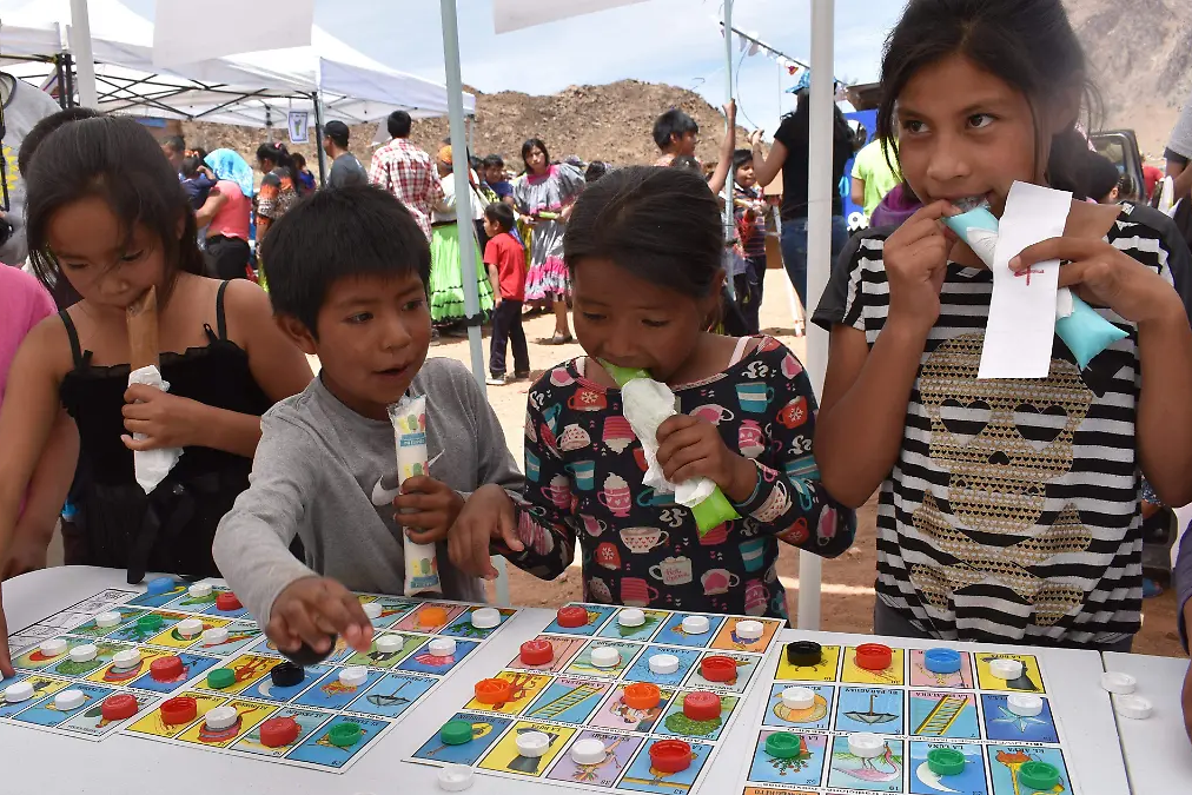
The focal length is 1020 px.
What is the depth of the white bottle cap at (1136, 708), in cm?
103.8
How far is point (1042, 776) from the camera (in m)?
0.901
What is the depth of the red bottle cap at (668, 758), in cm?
98.5
